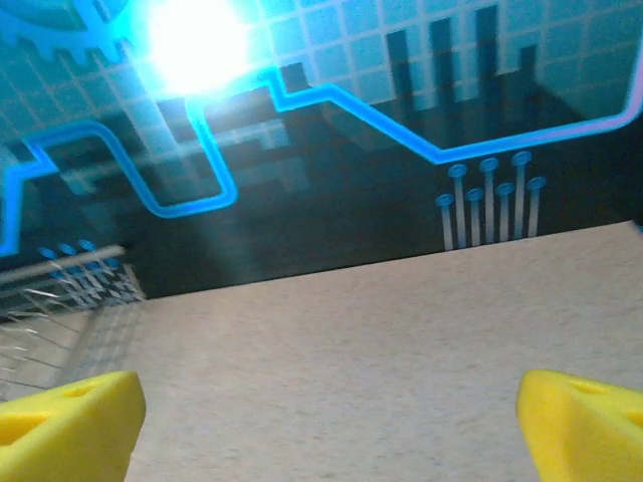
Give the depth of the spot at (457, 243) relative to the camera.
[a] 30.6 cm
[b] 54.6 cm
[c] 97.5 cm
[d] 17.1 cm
b

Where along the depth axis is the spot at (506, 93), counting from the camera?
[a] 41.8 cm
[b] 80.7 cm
a

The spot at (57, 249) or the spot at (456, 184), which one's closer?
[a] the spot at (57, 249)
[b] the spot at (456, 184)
b

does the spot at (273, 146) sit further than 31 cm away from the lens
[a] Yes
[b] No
a

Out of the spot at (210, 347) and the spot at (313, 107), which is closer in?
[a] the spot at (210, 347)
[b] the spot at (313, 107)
b

